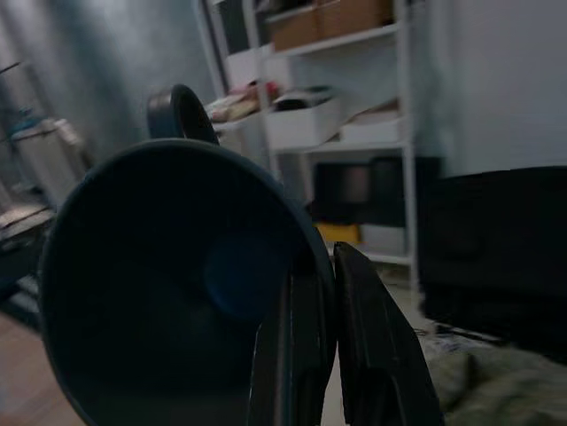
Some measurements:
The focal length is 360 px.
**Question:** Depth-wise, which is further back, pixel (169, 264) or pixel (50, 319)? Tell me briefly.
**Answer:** Depth comparison of pixel (169, 264) and pixel (50, 319): the farther is pixel (169, 264).

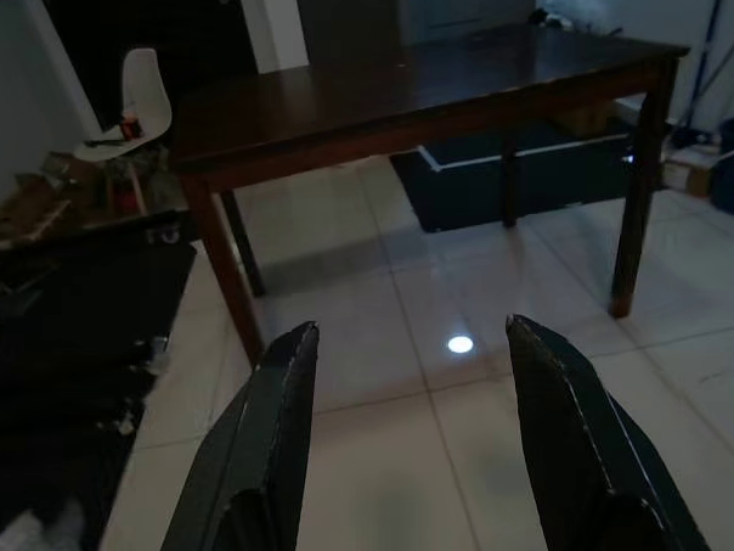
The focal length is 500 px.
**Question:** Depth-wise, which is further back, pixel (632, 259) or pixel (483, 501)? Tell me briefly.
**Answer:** Depth comparison of pixel (632, 259) and pixel (483, 501): the farther is pixel (632, 259).

